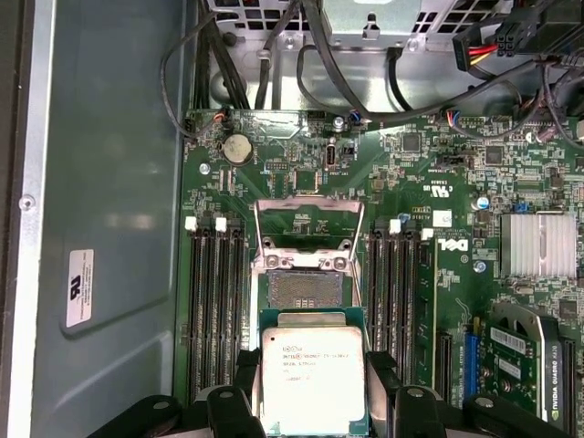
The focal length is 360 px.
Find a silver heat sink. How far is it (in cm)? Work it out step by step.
Pixel: (538, 245)
Edges: (538, 213), (538, 276)
Size in the image = 276 - 213 = 63 px
Actual size ≈ 4.2 cm
Distance from the camera = focal length × actual size / size in the image = 360 × 4.2 / 63 = 24.0 cm
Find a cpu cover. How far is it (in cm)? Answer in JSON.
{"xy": [307, 201], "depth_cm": 25.5}
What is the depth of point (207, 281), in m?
0.253
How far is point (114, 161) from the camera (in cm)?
16.9
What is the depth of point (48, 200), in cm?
11.4
